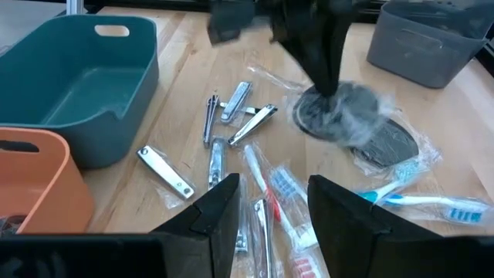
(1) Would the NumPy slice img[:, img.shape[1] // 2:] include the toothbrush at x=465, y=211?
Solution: yes
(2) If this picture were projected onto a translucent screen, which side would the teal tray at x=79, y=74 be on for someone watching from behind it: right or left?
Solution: right
